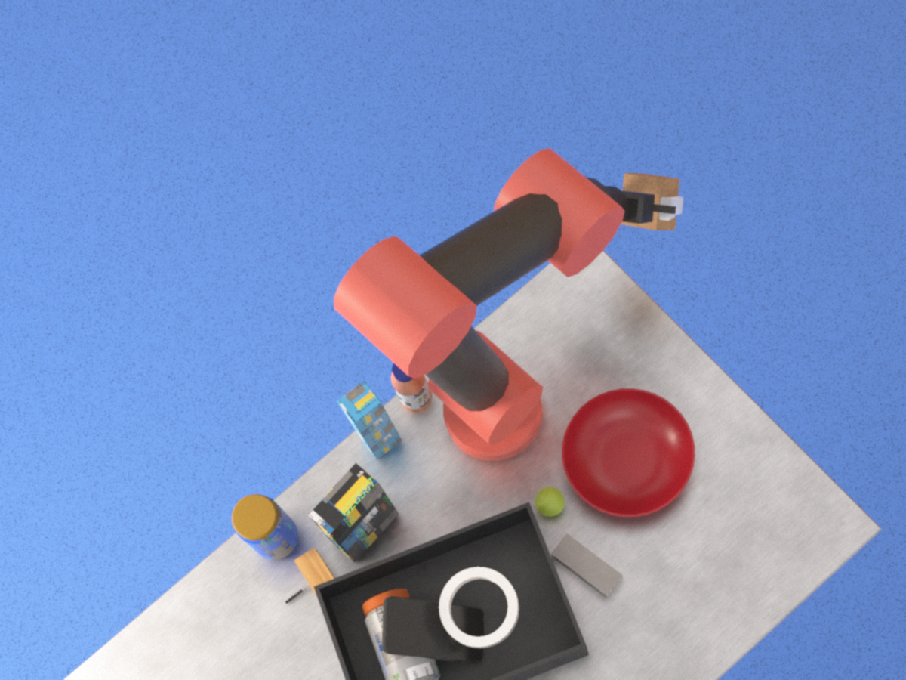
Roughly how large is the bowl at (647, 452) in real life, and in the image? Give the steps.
Physical size ≈ 17.5 cm
Edges: (562, 452), (694, 452)
Size in pixels = 694 − 562 = 132 px
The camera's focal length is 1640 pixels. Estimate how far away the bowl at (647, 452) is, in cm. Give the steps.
Depth = focal length × physical size ÷ size in pixels = 1640 × 17.5 ÷ 132 = 217.4 cm
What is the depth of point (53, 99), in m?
3.365
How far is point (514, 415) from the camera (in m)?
2.105
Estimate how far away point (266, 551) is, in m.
2.159
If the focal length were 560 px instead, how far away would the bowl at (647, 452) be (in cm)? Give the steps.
Depth = focal length × physical size ÷ size in pixels = 560 × 17.5 ÷ 132 = 74.2 cm
